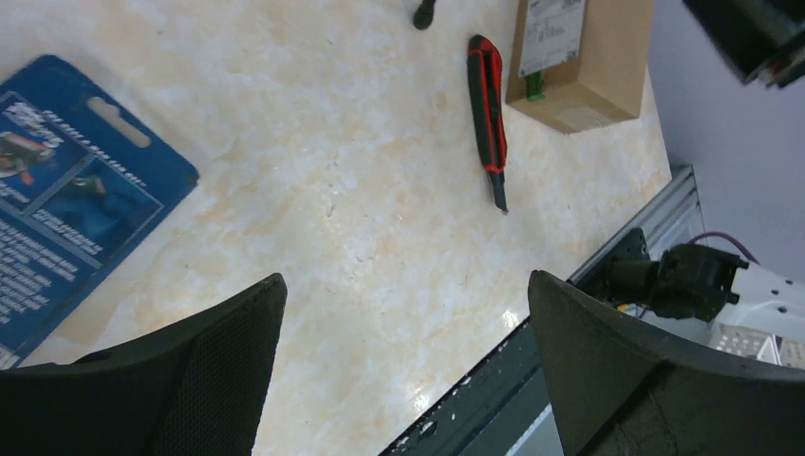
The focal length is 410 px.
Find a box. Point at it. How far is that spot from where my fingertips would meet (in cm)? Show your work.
Where the fingertips would meet: pixel (409, 281), depth ≈ 14.9 cm
Box: pixel (593, 83), depth ≈ 40.9 cm
Ahead = object depth - fingertip depth = 40.9 - 14.9 = 26.0 cm
Right of the fingertips ≈ 18.5 cm
Down from the fingertips ≈ -16.5 cm
Total distance = sqrt(ahead^2 + right^2 + down^2) = sqrt(26.0^2 + 18.5^2 + (-16.5)^2) = 35.9 cm
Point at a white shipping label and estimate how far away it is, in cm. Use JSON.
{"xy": [560, 28], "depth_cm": 42.2}
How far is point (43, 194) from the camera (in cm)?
22.9
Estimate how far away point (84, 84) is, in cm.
23.5
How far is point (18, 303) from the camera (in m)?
0.23
